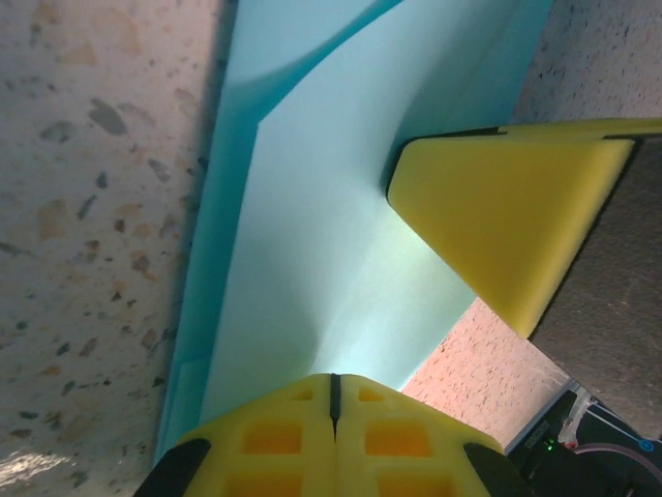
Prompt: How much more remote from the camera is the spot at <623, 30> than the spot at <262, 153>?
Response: 88 mm, approximately.

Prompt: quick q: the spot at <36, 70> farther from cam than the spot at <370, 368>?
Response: no

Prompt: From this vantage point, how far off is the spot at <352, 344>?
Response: It's 105 mm away.

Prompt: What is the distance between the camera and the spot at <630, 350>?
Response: I'd estimate 61 mm.

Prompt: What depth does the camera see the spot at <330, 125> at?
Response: The camera is 73 mm from the spot at <330, 125>.

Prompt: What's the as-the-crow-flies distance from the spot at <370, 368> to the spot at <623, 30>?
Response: Roughly 160 mm in a straight line.

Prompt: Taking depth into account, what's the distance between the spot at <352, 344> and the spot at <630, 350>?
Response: 60 mm

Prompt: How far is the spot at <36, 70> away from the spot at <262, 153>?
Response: My estimate is 31 mm.

